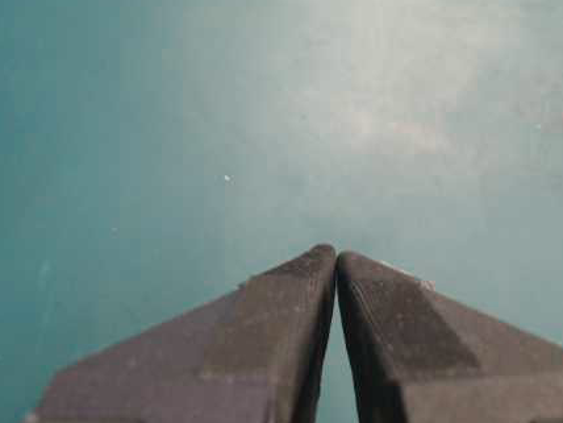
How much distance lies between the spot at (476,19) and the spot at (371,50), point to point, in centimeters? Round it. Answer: That's roughly 4cm.
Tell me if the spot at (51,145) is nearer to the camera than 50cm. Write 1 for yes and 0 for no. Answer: 1
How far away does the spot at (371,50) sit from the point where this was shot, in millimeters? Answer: About 264mm from the camera.
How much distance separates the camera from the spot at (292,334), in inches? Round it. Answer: Around 4in.
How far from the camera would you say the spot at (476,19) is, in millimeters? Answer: 273mm or so.
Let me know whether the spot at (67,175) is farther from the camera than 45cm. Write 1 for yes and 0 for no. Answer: 0
